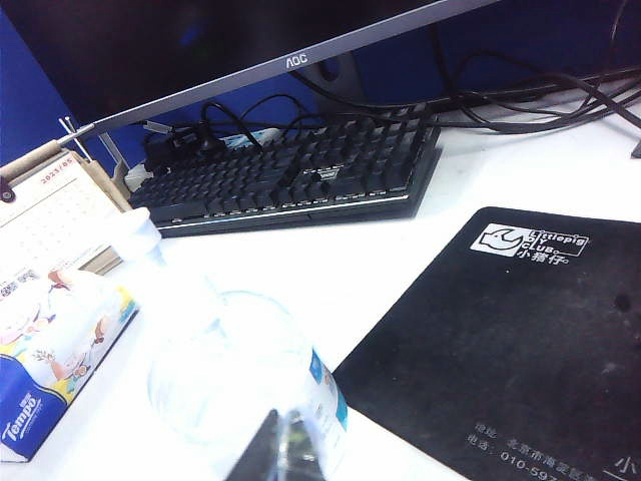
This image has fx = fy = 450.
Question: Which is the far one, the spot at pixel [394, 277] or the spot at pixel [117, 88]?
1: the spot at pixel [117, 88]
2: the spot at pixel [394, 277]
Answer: 1

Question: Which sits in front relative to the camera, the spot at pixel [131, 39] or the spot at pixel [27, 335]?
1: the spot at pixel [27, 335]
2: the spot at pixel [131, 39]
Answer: 1

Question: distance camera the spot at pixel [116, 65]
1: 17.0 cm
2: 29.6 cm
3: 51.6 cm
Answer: 3

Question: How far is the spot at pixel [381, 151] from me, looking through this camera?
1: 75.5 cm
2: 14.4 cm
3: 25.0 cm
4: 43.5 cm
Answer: 4

